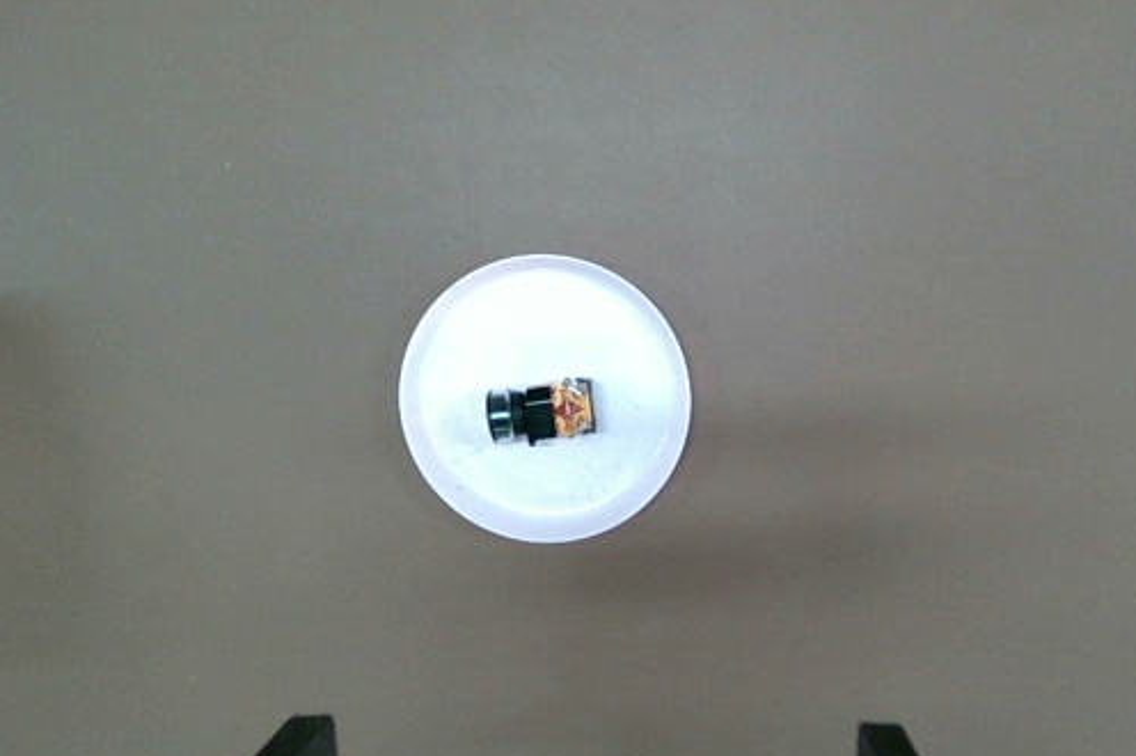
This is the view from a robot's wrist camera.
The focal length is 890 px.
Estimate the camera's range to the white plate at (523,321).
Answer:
around 0.573 m
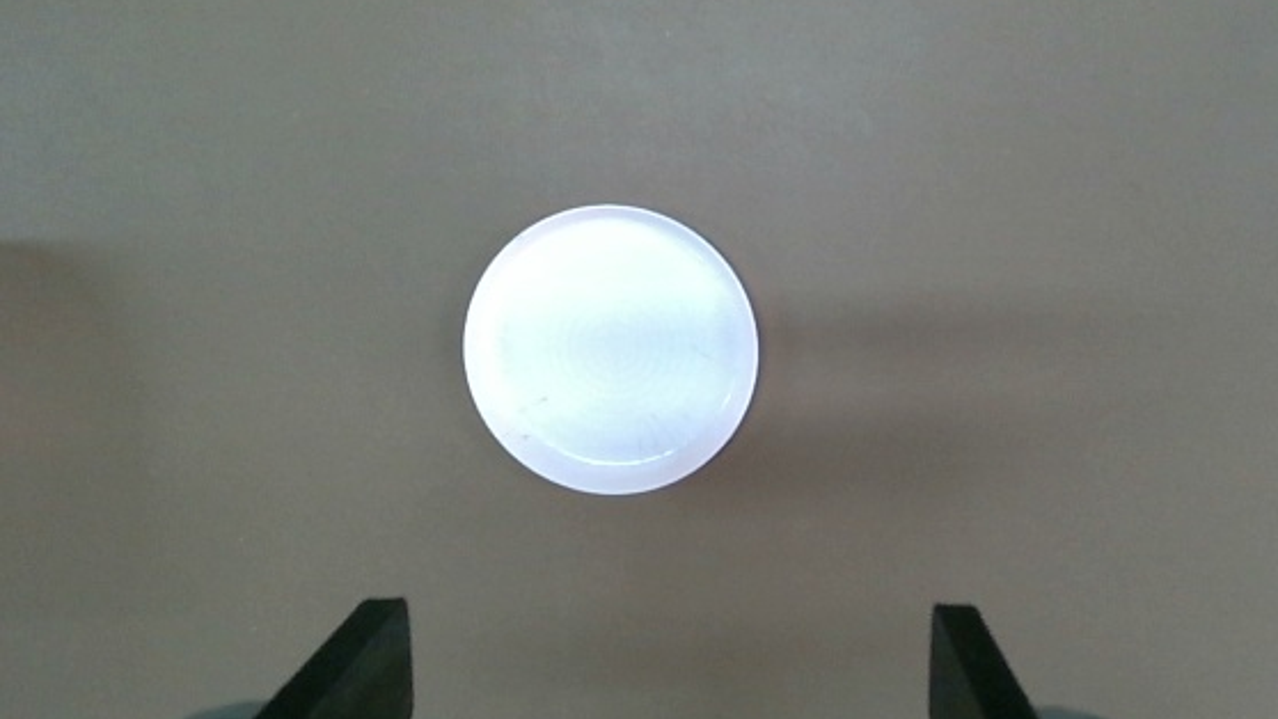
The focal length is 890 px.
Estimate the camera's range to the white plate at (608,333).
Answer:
around 0.572 m
